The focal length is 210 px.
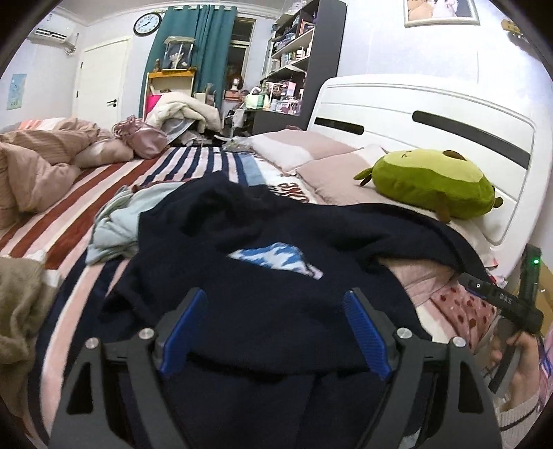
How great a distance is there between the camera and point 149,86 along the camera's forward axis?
1852 mm

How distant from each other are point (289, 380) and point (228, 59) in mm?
3292

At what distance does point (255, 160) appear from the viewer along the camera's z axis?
1.006 meters

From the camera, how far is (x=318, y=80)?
126.0cm

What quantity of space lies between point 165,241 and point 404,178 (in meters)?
0.518

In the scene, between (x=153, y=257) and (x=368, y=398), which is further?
(x=153, y=257)

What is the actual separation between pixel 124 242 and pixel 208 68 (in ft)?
9.253

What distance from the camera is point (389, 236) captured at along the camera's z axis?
0.335m

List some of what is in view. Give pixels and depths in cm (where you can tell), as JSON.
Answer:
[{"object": "light blue garment", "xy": [118, 225], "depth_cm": 29.3}, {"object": "white headboard", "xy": [415, 114], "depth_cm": 62.3}, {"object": "beige duvet", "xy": [35, 166]}, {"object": "green plush toy", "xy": [429, 187], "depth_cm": 39.1}, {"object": "striped bed", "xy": [86, 207]}, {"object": "dark navy garment", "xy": [277, 225], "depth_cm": 43.1}]

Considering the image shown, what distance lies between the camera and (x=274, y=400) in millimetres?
151

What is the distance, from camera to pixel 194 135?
163.1 cm

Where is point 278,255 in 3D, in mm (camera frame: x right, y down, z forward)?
(4, 34, 325)

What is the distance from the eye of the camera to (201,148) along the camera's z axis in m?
1.173

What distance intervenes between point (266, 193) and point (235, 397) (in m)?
0.394

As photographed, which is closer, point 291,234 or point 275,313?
point 275,313

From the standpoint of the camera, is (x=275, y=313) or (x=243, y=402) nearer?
(x=243, y=402)

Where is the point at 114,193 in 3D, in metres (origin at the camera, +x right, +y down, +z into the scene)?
(-0.495, -0.122, 0.502)

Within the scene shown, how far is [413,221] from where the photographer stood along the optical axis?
1.174 feet
